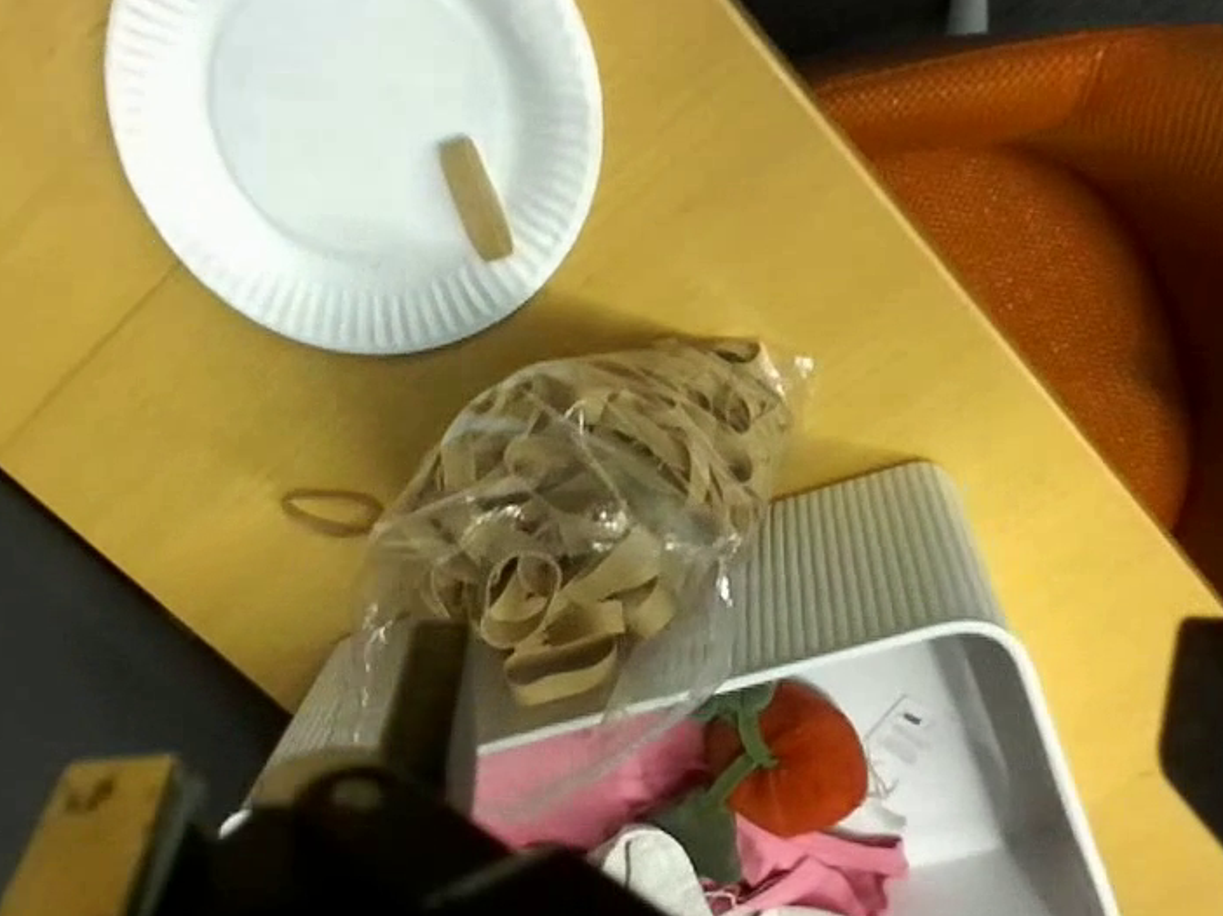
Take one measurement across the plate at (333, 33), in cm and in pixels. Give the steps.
True size ≈ 22.4 cm
Edges: (114, 129), (600, 129)
Size in the image = 600 - 114 = 486 px
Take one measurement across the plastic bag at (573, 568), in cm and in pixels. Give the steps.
True size ≈ 15.2 cm
Edges: (552, 720), (603, 356)
Size in the image = √((603 - 552)² + (720 - 356)²) = 368 px
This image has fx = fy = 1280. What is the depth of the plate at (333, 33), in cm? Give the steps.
Distance from the camera = focal length × true size / size in the image = 1280 × 22.4 / 486 = 59.0 cm
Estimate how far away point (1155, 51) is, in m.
0.59
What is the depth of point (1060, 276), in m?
0.87
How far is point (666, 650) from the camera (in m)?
0.53
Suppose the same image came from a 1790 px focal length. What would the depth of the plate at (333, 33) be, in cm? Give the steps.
Distance from the camera = focal length × true size / size in the image = 1790 × 22.4 / 486 = 82.5 cm
